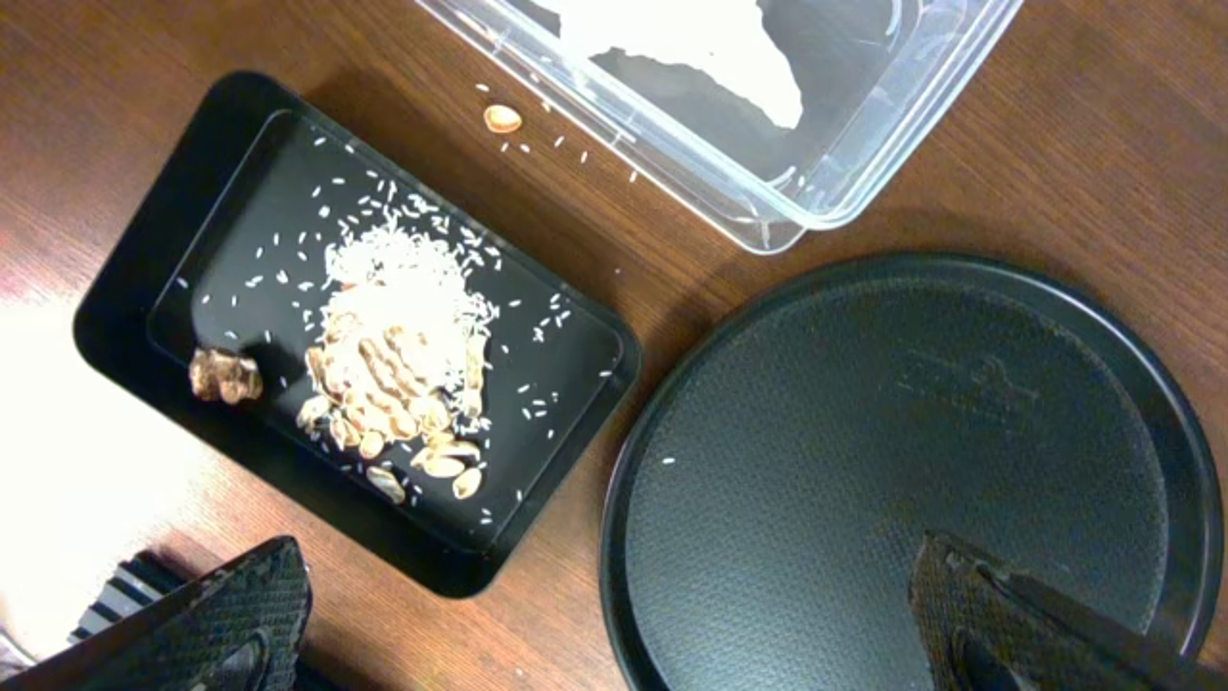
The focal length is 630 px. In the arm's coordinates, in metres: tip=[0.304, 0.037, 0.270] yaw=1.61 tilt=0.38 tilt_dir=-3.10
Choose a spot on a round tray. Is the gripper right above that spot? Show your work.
Round tray: pixel (923, 396)
Where the gripper would land: (615, 368)
Gap right in the image ≈ 0.188 m
Gap up in the image ≈ -0.015 m
Image right, in the arm's axes = (cos(yaw), sin(yaw)) = (cos(1.61), sin(1.61)) = (-0.039, 0.999)
Image up, in the arm's axes = (-sin(yaw), cos(yaw)) = (-0.999, -0.039)
Move = gap right · image right + gap up · image up = 0.188 · (-0.039, 0.999) + (-0.015) · (-0.999, -0.039) = (0.008, 0.188) m
New position = tip + move = (0.304, 0.037) + (0.008, 0.188) = (0.312, 0.225) m
Length of the move = √(0.008² + 0.188²) = 0.188 m
Lined up (within 0.02 m)? 0.188 ≥ 0.02, so no
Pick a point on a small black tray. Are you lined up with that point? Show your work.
Small black tray: pixel (261, 150)
Where the gripper would land: (615, 368)
Gap right in the image ≈ -0.209 m
Gap up in the image ≈ 0.125 m
Image right, in the arm's axes = (cos(yaw), sin(yaw)) = (cos(1.61), sin(1.61)) = (-0.039, 0.999)
Image up, in the arm's axes = (-sin(yaw), cos(yaw)) = (-0.999, -0.039)
Move = gap right · image right + gap up · image up = -0.209 · (-0.039, 0.999) + 0.125 · (-0.999, -0.039) = (-0.117, -0.214) m
New position = tip + move = (0.304, 0.037) + (-0.117, -0.214) = (0.187, -0.177) m
Length of the move = √((-0.117)² + (-0.214)²) = 0.244 m
Lined up (within 0.02 m)? 0.244 ≥ 0.02, so no
